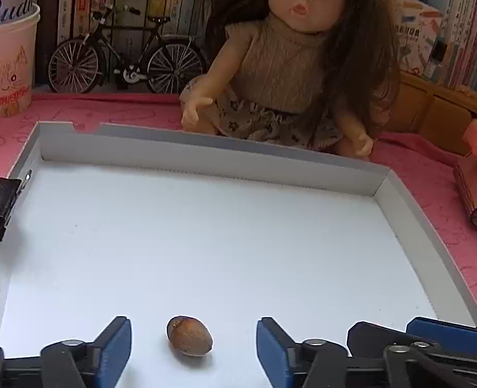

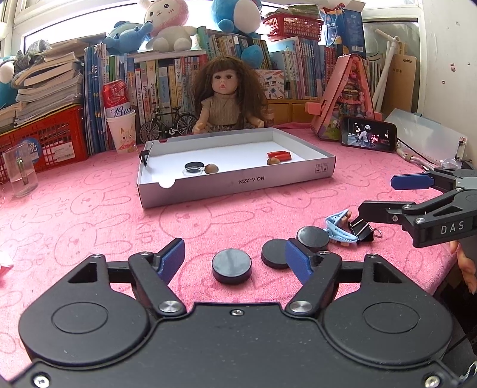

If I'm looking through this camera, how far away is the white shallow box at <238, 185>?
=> roughly 0.298 metres
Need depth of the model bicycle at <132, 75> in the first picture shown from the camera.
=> roughly 0.387 metres
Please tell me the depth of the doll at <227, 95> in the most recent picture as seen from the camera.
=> roughly 0.529 metres
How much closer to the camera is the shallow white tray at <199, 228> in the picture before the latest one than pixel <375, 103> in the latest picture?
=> 0.425 metres
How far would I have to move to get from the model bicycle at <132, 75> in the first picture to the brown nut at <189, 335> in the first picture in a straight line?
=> roughly 0.304 metres
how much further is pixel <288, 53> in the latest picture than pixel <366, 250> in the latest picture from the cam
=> roughly 0.431 metres
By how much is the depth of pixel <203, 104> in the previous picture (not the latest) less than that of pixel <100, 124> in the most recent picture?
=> 0.185 metres
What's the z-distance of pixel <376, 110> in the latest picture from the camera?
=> roughly 0.725 metres
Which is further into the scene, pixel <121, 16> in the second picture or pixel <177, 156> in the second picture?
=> pixel <121, 16> in the second picture
